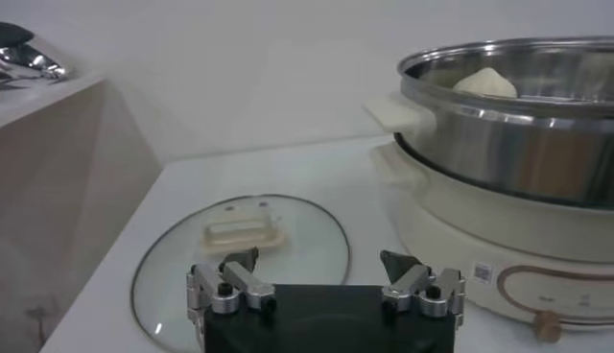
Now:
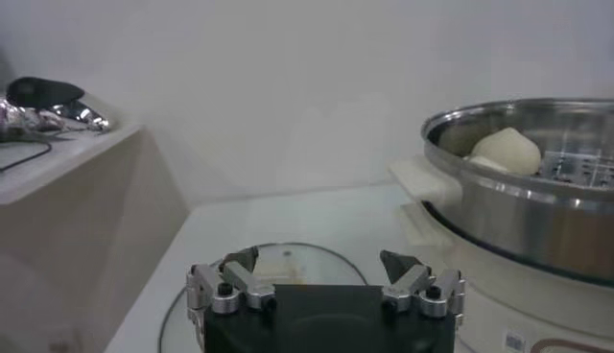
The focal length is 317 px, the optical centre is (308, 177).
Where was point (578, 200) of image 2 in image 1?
[553, 120]
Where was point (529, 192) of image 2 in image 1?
[506, 115]
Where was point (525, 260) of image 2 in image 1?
[497, 188]
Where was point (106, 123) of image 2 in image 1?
[62, 71]
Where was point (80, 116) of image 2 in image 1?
[32, 63]
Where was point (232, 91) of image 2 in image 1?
[202, 38]
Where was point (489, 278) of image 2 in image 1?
[462, 211]
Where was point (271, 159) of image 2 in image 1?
[245, 113]
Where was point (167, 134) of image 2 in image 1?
[133, 86]
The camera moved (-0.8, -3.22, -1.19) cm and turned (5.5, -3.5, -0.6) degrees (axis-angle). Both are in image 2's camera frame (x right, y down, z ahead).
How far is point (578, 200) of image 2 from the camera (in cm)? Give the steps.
Same point in image 1: (553, 120)
Lens distortion: small
With the camera's turn undone = (553, 120) rotated by (-5.5, 3.5, 0.6) degrees = (583, 152)
Disparity in y = 152 - 200 = -48 px
Pixels from centre = 152 - 177 = -25 px
Depth = (focal length · move down - pixels from centre · move ahead) / disparity = (317 · (-3.22) - (-25) · (-1.19)) / (-48) = (-1020.74 - 29.75) / (-48) = -1050.49 / (-48) = 21.9 cm
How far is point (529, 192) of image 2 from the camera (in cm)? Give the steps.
Same point in image 1: (506, 115)
Lens distortion: small
With the camera's turn undone = (506, 115) rotated by (-5.5, 3.5, 0.6) degrees = (531, 146)
Disparity in y = 146 - 192 = -46 px
Pixels from centre = 146 - 177 = -31 px
Depth = (focal length · move down - pixels from centre · move ahead) / disparity = (317 · (-3.22) - (-31) · (-1.19)) / (-46) = (-1020.74 - 36.89) / (-46) = -1057.63 / (-46) = 23.0 cm
